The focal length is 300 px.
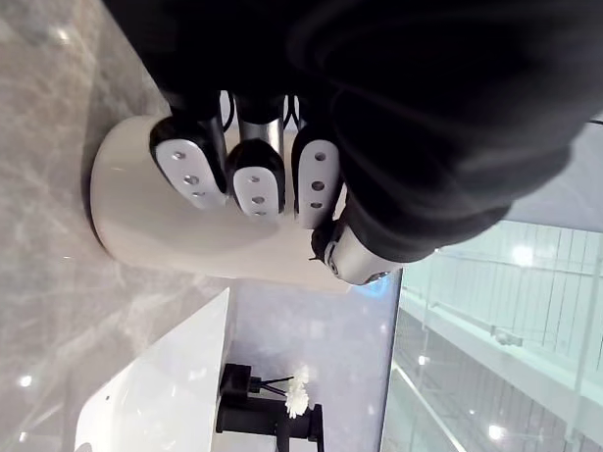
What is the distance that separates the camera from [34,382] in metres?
0.105

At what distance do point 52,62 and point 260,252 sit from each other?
0.317 ft

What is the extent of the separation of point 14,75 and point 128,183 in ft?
0.152

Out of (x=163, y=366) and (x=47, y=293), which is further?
(x=163, y=366)

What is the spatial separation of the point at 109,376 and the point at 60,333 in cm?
5.4

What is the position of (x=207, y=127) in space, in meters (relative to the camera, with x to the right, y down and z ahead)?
(-0.028, -0.029, 0.089)

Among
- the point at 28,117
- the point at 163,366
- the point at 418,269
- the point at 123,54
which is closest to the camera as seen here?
the point at 28,117

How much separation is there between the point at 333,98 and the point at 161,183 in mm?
88

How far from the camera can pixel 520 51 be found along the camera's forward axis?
37 mm

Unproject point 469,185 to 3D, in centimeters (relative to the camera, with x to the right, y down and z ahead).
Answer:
(2.9, -0.7, 5.1)

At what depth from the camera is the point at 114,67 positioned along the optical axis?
5.11 inches

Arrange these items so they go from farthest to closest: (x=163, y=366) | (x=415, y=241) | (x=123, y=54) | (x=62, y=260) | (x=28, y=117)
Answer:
(x=163, y=366) > (x=123, y=54) > (x=62, y=260) > (x=28, y=117) > (x=415, y=241)

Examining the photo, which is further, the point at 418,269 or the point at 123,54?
the point at 418,269

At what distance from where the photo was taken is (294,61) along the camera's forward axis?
61 millimetres

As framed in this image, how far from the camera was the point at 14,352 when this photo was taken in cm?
9.6

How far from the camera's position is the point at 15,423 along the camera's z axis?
97 mm

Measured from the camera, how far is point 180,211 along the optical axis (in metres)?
0.126

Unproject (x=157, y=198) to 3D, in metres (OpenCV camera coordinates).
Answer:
(-0.059, -0.011, 0.124)

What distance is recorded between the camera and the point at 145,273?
183mm

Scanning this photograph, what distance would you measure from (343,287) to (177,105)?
0.105 m

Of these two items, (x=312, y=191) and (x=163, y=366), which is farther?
(x=163, y=366)

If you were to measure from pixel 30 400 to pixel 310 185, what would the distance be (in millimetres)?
124

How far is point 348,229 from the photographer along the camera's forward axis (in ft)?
0.285
